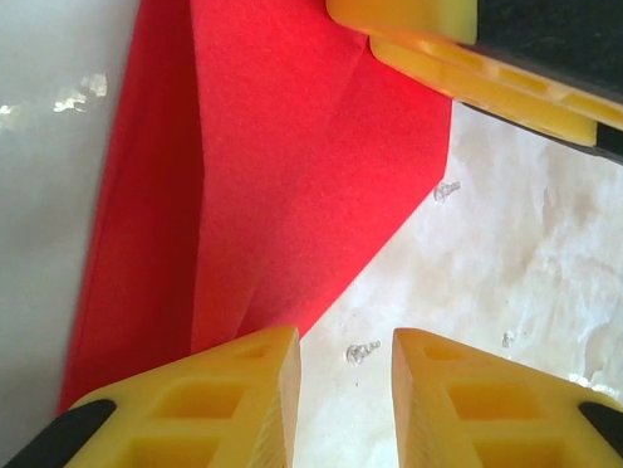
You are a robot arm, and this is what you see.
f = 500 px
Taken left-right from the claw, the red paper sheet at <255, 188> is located 1.8 centimetres left.
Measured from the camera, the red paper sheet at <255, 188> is 9.9 centimetres away.
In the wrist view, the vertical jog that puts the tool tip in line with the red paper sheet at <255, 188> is 2.6 centimetres up.
